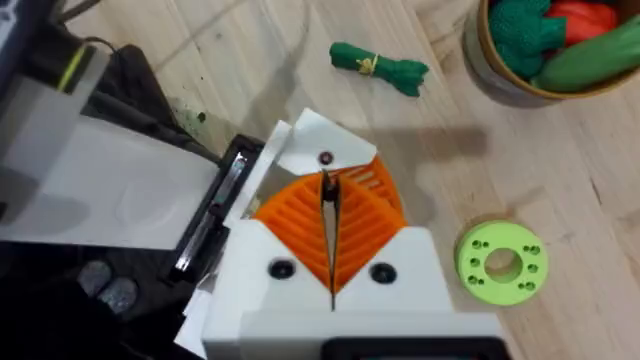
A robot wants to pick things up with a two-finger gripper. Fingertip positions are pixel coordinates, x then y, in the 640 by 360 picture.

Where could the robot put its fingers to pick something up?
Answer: [[368, 87], [385, 47]]

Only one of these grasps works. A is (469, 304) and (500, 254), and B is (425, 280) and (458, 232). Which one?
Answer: A

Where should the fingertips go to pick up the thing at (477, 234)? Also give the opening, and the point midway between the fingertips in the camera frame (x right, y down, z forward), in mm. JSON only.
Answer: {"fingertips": [[459, 293], [498, 257]], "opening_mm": 58, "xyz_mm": [169, 110, 401]}

